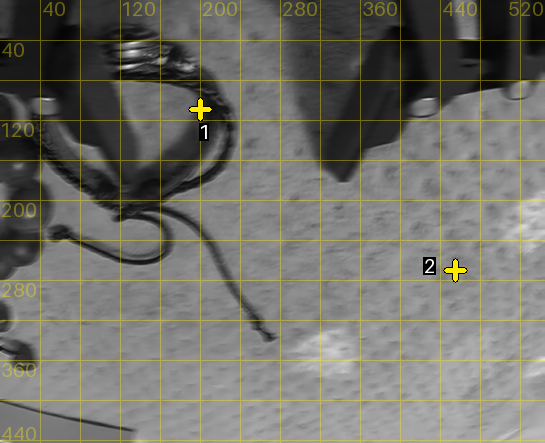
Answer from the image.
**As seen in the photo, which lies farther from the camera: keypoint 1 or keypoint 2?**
Keypoint 2 is further away.

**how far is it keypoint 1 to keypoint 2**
That's roughly 5.1 in.

